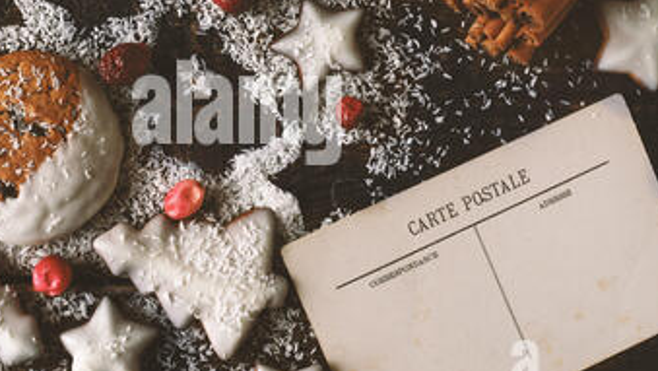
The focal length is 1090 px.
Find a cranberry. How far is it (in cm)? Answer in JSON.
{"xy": [125, 63], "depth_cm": 40.3}
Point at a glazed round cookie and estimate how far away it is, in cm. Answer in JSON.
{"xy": [30, 146], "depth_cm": 39.3}
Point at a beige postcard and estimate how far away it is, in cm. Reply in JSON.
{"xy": [497, 272], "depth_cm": 41.4}
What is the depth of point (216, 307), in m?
0.406
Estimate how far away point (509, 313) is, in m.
0.413
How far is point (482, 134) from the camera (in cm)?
41.5
